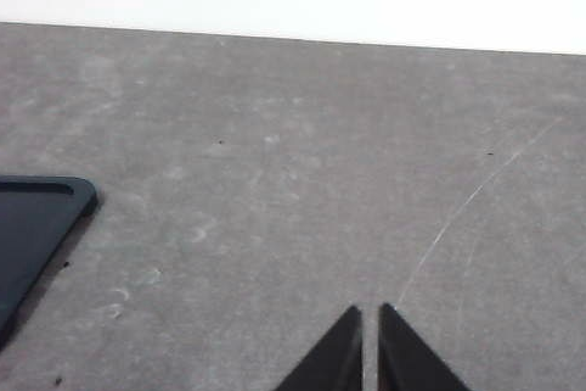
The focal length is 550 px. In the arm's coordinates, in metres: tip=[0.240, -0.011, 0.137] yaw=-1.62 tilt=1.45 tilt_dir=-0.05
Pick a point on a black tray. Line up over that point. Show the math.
Black tray: at (10, 241)
Where the gripper would land: below the picture
Gap right in the picture ≈ -0.207 m
Gap up in the picture ≈ 0.176 m
Picture right, in the arm's axes = (cos(yaw), sin(yaw)) = (cos(-1.62), sin(-1.62)) = (-0.049, -0.999)
Picture up, in the arm's axes = (-sin(yaw), cos(yaw)) = (0.999, -0.049)
Move = gap right × picture right + gap up × picture up = -0.207 × (-0.049, -0.999) + 0.176 × (0.999, -0.049) = (0.186, 0.198) m
Target = tip + move = (0.240, -0.011) + (0.186, 0.198) = (0.426, 0.187) m
Distance to move = √(0.186² + 0.198²) = 0.272 m
Lined up before moving (within 0.02 m)? 0.272 ≥ 0.02, so no
